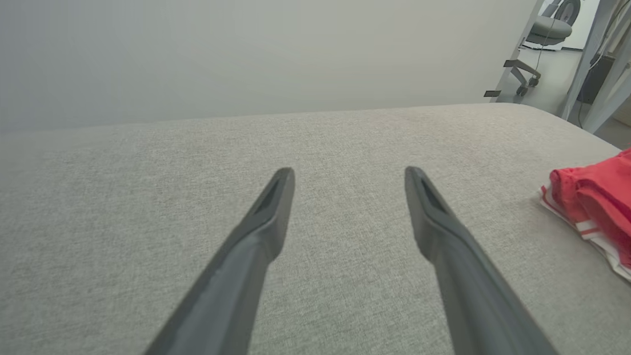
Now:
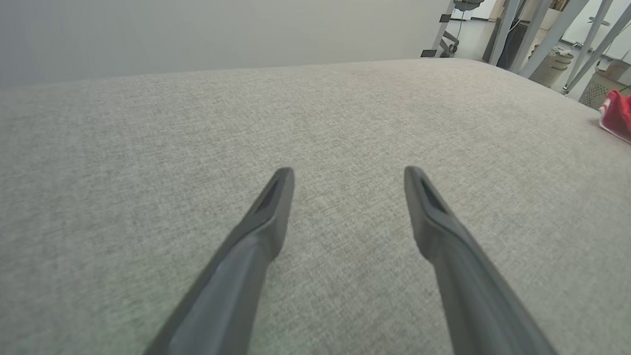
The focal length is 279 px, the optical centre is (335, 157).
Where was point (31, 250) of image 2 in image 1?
[254, 196]
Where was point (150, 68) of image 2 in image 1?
[267, 102]
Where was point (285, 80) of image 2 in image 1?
[359, 123]
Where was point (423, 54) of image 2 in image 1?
[486, 94]
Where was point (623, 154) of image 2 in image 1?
hidden
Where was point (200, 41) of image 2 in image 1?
[302, 85]
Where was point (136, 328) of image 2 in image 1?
[295, 227]
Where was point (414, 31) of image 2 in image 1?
[477, 75]
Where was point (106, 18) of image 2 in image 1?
[246, 70]
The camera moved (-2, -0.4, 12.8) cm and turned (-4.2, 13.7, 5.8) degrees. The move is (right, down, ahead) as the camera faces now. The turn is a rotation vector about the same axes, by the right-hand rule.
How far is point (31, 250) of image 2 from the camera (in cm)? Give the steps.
Match in image 1: (254, 196)
Lens distortion: too large to triangulate
Estimated depth ~ 8.4 cm
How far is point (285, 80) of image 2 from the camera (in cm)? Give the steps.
Match in image 1: (359, 123)
Lens distortion: small
With the camera's turn undone = (359, 123) rotated by (4.2, -13.7, -5.8) degrees = (287, 103)
Disparity in y = 103 - 80 = 23 px
Pixels from centre = 103 - 157 = -54 px
Depth = (focal length * move down - pixels from centre * move ahead) / disparity = (279 * (-0.4) - (-54) * 12.8) / 23 = (-111.6 - (-691.2)) / 23 = 579.6 / 23 = 25.2 cm
